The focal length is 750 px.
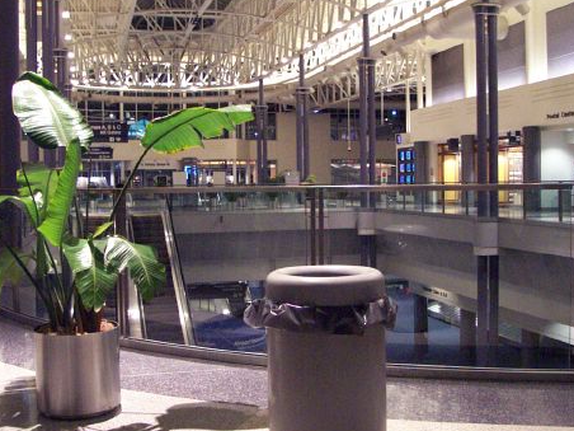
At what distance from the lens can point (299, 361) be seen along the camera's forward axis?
359 cm

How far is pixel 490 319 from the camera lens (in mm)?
6151

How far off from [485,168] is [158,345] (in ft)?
58.0

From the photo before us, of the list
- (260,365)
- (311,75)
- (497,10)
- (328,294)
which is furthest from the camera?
(311,75)

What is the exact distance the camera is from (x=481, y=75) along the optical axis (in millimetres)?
23400

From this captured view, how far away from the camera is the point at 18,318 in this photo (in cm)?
831

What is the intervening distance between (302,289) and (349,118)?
71.1 meters

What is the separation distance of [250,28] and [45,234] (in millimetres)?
40789

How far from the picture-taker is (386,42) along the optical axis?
112ft

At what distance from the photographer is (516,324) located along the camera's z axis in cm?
599

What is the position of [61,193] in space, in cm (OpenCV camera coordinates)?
(-142, -14, 468)

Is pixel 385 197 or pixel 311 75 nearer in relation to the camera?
pixel 385 197

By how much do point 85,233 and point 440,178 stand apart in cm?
3692

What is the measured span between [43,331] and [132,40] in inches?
1999

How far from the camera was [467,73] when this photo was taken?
38.2 metres

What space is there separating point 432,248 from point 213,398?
8.57 feet

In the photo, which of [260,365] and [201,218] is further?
[201,218]

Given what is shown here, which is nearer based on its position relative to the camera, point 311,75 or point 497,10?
point 497,10

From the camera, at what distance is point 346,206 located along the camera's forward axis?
632 centimetres

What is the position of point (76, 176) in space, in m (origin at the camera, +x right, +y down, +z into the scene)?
(-1.32, -0.25, 4.64)

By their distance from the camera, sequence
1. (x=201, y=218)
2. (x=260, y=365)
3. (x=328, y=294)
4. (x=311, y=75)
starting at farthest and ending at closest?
(x=311, y=75) → (x=201, y=218) → (x=260, y=365) → (x=328, y=294)

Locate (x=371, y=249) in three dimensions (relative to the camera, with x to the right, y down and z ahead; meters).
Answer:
(0.72, 0.29, 6.38)

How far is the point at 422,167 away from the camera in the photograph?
43.0 m
